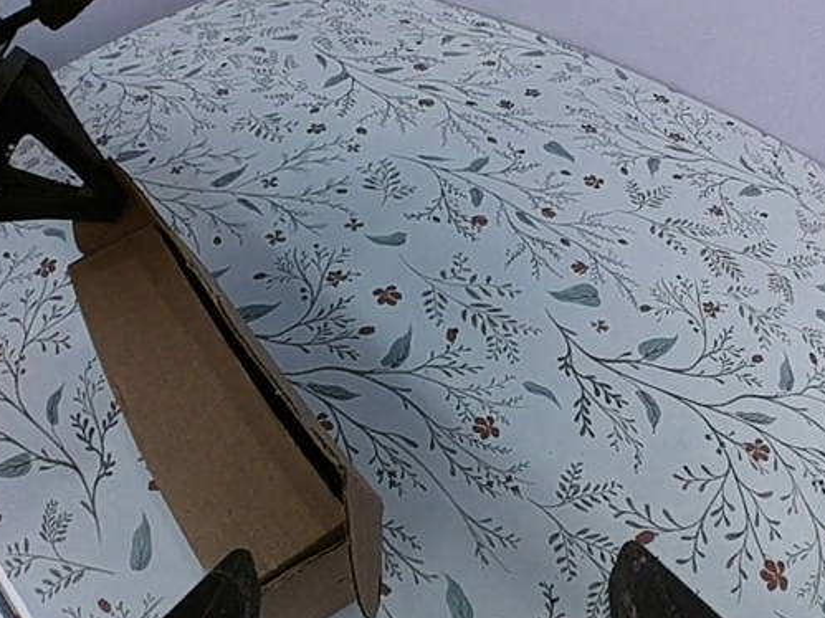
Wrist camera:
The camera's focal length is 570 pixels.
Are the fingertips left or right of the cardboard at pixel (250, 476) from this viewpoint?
right
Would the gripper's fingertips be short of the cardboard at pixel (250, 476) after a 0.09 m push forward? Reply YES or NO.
NO
